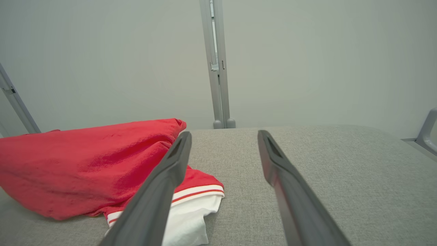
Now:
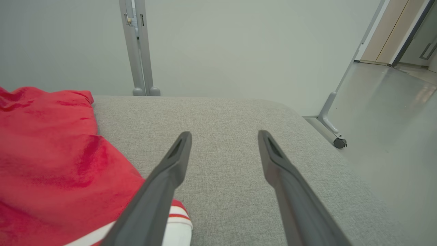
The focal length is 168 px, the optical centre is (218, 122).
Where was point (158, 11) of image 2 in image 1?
[235, 56]
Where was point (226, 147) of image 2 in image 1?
[329, 176]
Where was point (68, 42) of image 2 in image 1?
[168, 89]
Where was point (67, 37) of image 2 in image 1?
[168, 85]
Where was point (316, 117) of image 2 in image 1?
[415, 139]
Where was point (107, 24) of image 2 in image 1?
[196, 72]
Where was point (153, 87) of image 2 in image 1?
[230, 119]
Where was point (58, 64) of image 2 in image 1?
[160, 105]
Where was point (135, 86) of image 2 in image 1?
[215, 119]
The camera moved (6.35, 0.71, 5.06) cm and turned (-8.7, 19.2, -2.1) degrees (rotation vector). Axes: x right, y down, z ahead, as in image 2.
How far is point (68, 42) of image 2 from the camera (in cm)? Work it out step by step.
Same point in image 1: (168, 89)
Lens distortion: too large to triangulate
Depth by eye: about 50.9 cm
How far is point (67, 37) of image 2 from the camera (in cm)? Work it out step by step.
Same point in image 1: (168, 85)
Lens distortion: too large to triangulate
Depth by eye: about 49.8 cm
